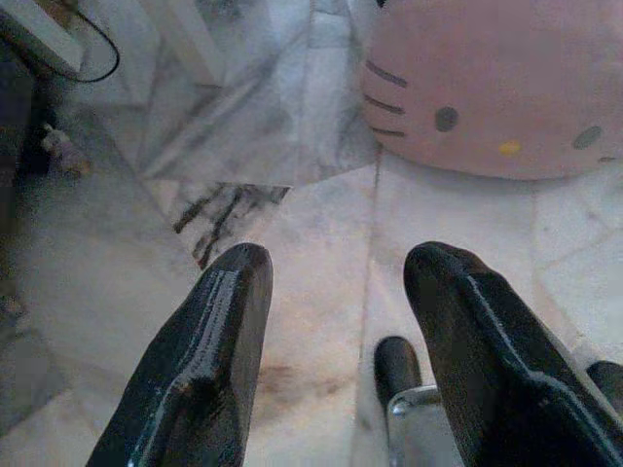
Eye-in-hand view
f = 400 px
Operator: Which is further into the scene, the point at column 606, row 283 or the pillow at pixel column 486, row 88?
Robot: The point at column 606, row 283.
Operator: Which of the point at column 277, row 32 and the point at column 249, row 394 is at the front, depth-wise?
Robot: The point at column 249, row 394.
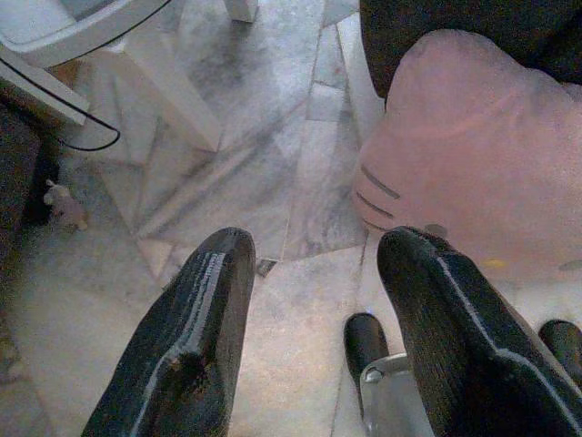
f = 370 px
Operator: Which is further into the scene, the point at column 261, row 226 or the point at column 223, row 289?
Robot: The point at column 261, row 226.
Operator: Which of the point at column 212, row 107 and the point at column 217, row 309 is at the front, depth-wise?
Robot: The point at column 217, row 309.
